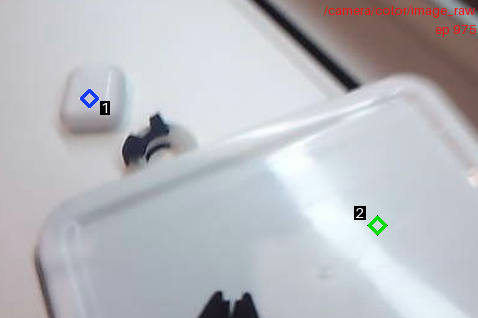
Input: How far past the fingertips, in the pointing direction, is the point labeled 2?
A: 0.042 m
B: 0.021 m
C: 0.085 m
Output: C: 0.085 m
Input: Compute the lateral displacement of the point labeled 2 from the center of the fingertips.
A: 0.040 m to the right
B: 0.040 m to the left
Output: A: 0.040 m to the right
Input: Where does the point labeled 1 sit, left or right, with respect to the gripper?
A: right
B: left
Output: B: left
